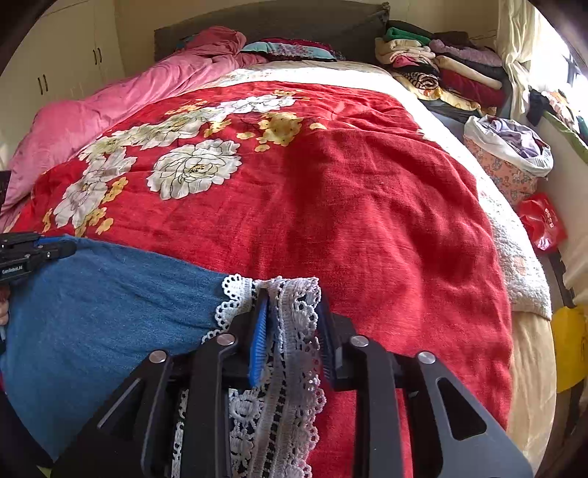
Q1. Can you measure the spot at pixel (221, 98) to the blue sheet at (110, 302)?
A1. Approximately 47.2 cm

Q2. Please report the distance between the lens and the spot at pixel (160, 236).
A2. Approximately 15.7 cm

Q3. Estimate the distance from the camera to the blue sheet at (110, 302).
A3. Approximately 10.5 cm

